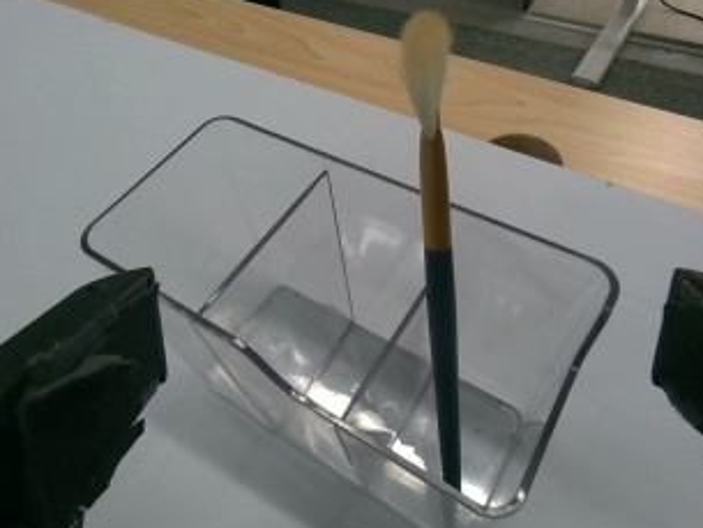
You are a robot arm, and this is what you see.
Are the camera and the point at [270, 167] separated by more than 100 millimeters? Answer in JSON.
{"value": true}
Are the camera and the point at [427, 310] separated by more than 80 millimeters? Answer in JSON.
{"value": true}
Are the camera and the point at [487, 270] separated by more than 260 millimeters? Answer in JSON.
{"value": false}
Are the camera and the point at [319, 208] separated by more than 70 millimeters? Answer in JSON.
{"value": true}
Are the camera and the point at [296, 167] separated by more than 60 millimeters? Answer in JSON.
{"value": true}
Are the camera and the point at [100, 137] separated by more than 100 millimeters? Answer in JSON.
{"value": true}
